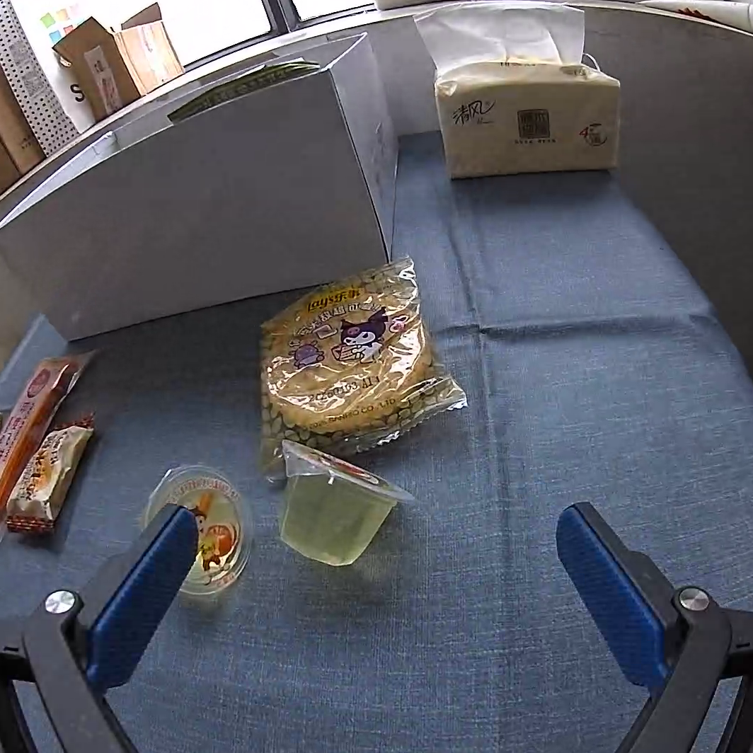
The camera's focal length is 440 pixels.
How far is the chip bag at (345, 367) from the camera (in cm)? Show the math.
Actual span: about 7.5 cm
Edges: (260, 398), (429, 337)
Span in the image = sqrt((429 - 260)^2 + (398 - 337)^2) = 180 px
Depth = focal length * actual span / span in the image = 440 * 7.5 / 180 = 18.3 cm
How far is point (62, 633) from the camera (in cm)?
5.4
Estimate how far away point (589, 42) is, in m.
0.279
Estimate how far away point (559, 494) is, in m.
0.141
